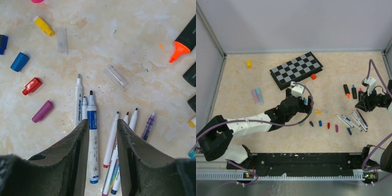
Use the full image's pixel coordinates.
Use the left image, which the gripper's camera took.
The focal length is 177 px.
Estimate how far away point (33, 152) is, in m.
0.293
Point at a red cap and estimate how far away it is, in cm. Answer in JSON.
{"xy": [31, 86], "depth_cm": 28.5}
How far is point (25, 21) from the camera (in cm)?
30.2
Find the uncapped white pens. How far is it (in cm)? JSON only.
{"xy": [93, 130], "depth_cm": 26.3}
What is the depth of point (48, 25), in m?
0.295
